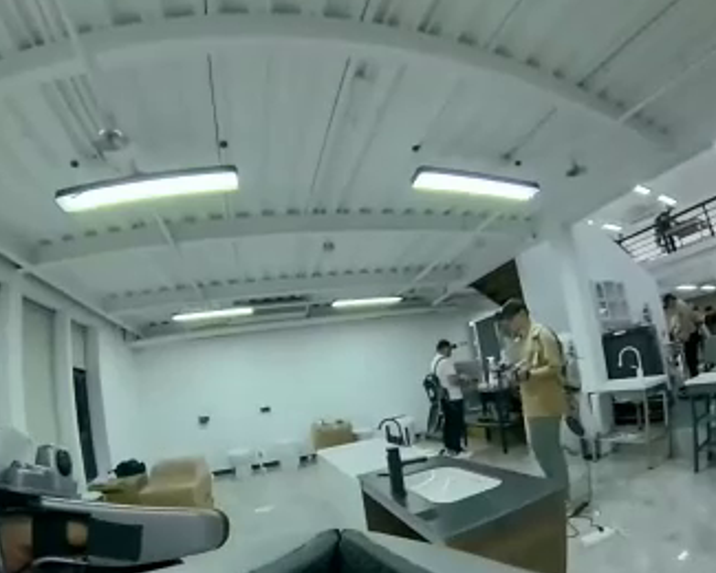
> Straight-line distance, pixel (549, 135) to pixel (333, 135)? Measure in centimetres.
170.3 cm
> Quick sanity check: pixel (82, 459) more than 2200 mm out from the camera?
yes
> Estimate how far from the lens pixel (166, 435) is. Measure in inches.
170.8 in
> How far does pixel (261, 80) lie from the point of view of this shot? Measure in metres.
1.791 m
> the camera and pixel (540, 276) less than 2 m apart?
no
